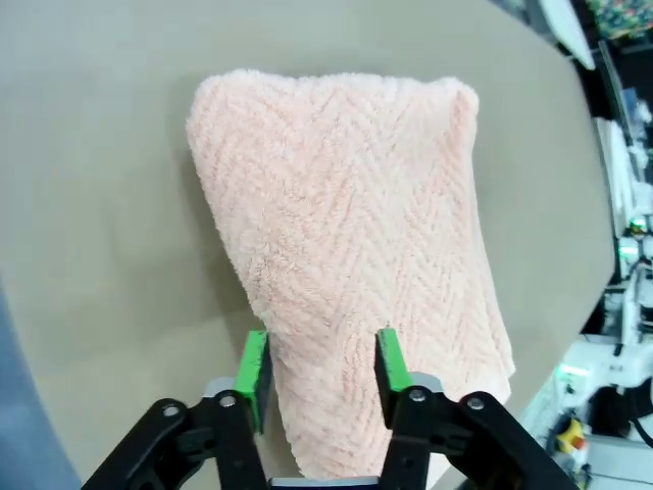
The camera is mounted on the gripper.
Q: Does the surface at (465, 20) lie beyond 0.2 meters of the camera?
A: yes
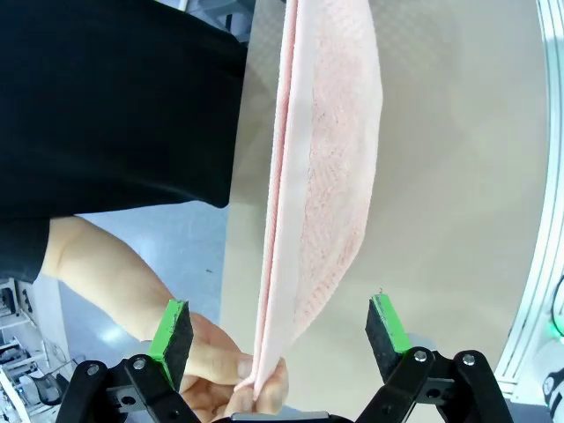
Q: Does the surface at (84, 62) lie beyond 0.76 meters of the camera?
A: no
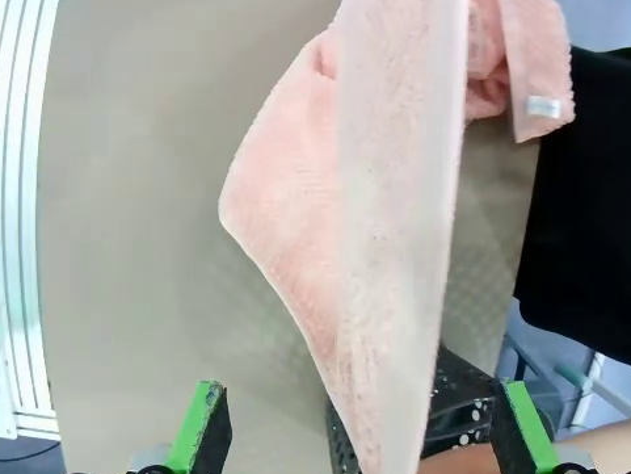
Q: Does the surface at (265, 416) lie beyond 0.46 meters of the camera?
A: yes
